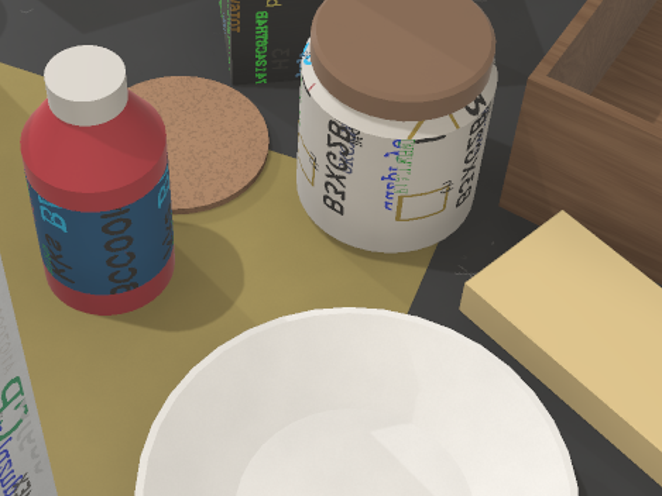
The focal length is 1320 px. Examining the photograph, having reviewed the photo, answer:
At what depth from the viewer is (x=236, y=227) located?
0.600 m

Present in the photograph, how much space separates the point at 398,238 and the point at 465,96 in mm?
82

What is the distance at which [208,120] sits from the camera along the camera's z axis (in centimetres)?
63.5

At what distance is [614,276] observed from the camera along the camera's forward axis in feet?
1.859

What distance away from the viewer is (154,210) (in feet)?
1.744

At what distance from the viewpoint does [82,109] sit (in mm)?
486

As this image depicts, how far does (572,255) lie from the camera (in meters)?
0.573

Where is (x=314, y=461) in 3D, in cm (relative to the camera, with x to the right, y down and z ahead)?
(-0.7, 8.4, 52.4)

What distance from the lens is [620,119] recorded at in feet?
1.766

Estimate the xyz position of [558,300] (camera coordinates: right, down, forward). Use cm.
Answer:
(9.6, 2.2, 55.7)

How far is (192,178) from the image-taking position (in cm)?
61.2
